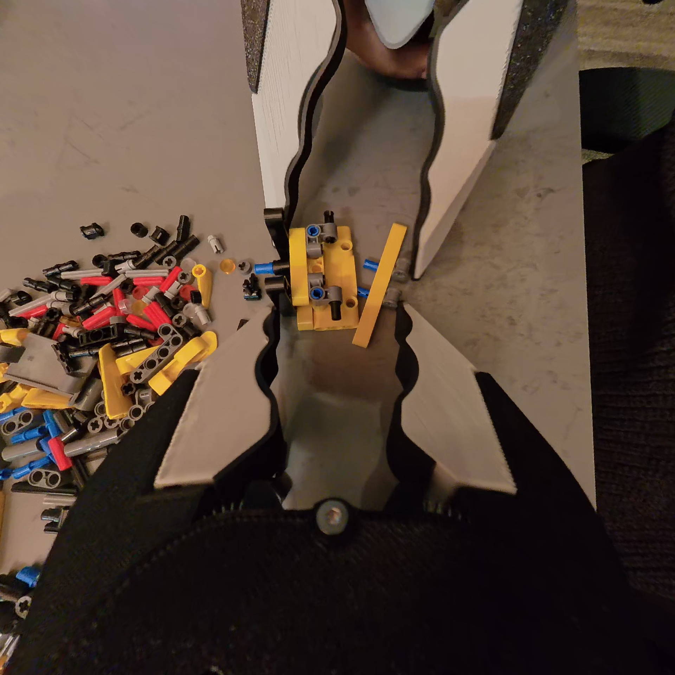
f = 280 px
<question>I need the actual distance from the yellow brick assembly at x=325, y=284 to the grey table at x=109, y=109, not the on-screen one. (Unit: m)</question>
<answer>0.188 meters</answer>
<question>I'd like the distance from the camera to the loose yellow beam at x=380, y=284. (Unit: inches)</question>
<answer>5.9 inches</answer>
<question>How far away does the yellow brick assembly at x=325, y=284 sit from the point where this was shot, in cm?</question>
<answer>14.2 centimeters</answer>
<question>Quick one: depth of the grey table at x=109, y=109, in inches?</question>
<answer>7.1 inches</answer>
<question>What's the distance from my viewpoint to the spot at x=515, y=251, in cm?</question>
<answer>16.0 centimeters</answer>
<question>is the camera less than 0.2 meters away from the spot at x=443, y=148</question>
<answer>yes</answer>
